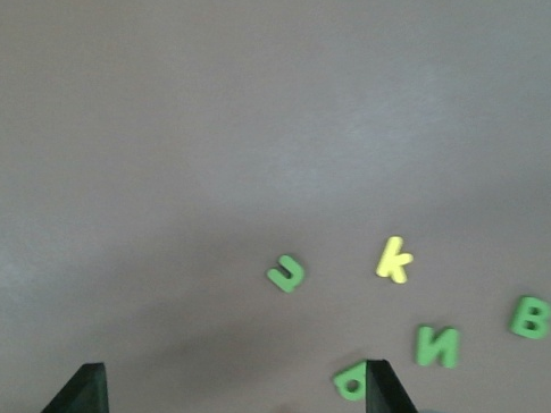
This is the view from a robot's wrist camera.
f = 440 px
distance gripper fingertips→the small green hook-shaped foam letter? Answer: 0.190 metres
